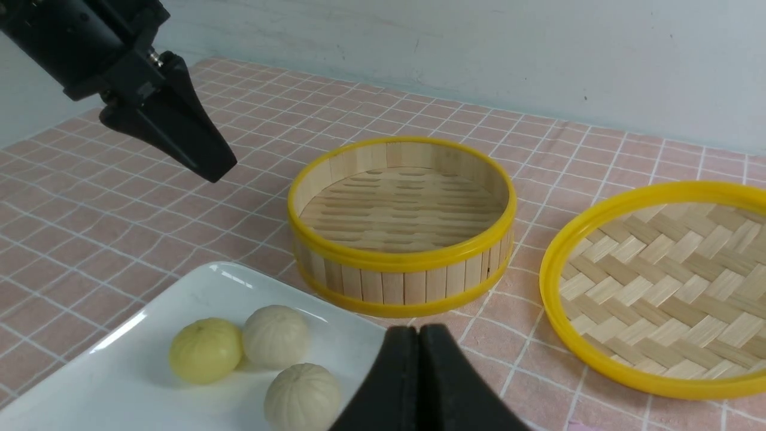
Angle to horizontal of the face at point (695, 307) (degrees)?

21

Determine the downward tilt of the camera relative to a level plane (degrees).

35

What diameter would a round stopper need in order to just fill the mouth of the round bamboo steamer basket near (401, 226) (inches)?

8.3

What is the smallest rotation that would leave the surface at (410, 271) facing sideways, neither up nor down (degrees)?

3

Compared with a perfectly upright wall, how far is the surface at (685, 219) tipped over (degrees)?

52

